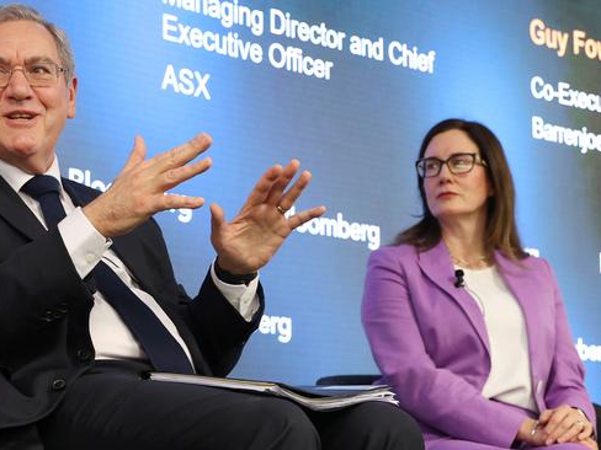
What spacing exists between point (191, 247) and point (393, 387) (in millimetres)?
1920

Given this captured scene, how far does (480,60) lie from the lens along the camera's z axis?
1086 cm

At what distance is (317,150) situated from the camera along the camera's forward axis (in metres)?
9.65

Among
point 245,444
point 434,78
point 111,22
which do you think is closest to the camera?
point 245,444

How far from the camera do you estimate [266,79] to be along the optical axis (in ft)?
30.9

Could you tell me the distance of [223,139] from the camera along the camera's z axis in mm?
9069

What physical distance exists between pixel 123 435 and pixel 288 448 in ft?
1.21

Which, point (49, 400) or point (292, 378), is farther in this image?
point (292, 378)

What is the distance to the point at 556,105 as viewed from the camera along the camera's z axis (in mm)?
11172

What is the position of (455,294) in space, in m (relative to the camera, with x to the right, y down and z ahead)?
(0.44, 0.20, 7.18)

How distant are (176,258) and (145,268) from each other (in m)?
2.89

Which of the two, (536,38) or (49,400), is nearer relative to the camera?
(49,400)

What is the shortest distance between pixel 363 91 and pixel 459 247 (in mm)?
2474

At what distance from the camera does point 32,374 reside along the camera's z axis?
4868mm

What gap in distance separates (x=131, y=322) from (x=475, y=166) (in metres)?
2.55

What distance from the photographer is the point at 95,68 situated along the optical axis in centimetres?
845

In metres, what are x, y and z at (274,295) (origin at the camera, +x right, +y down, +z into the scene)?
(-0.10, 0.26, 9.22)

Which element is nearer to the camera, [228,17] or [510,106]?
[228,17]

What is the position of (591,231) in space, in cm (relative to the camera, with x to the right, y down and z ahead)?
(129, 3, 1128)

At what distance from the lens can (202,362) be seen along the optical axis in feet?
18.4

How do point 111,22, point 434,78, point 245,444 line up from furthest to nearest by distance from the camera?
point 434,78, point 111,22, point 245,444

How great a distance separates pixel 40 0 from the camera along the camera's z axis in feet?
26.4

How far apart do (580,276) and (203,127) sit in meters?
2.75
